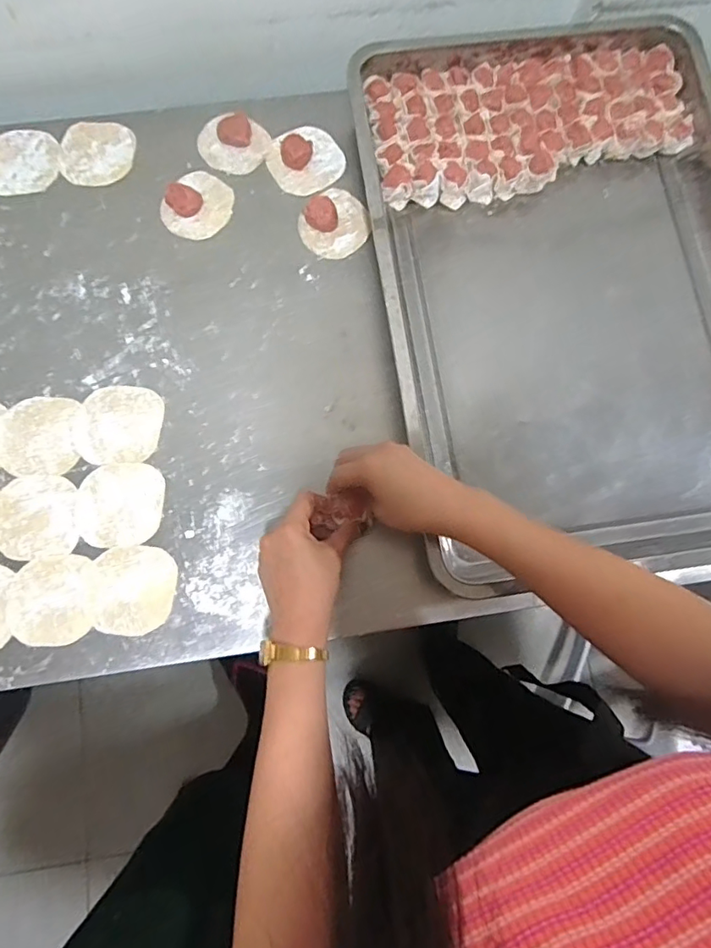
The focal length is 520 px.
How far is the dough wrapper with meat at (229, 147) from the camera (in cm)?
58.4
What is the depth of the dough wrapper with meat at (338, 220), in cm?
56.9
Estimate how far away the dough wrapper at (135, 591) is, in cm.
48.9
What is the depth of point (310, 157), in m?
0.573
